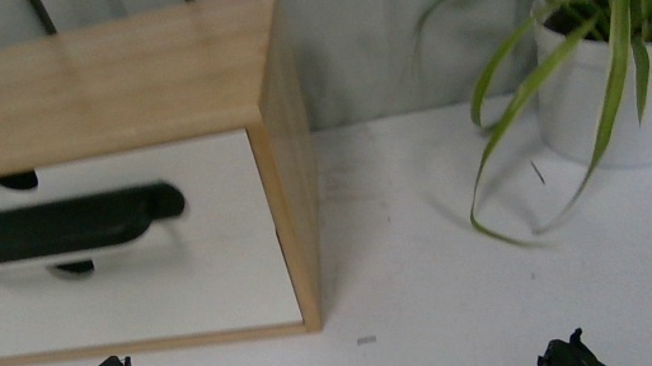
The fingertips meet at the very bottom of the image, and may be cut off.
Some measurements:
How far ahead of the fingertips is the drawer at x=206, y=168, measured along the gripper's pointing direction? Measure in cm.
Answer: approx. 21.8 cm
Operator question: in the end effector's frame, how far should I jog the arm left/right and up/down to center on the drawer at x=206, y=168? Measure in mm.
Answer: left by 49 mm / down by 46 mm
